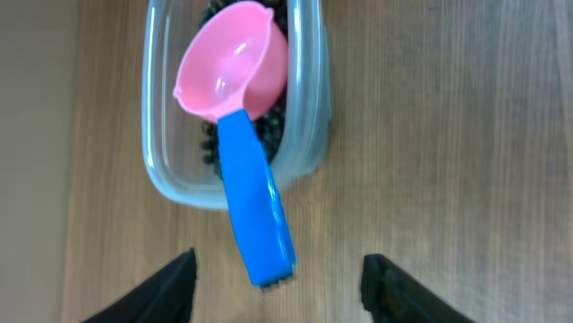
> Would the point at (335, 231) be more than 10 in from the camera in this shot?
No
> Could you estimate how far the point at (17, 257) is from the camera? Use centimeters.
34.8 cm from the camera.
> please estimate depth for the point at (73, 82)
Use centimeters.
It's roughly 41.0 cm from the lens.
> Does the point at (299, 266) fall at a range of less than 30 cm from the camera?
Yes
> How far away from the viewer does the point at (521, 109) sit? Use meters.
The point at (521, 109) sits about 0.143 m away.
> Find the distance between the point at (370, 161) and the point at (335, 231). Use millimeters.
Estimated: 50 mm.
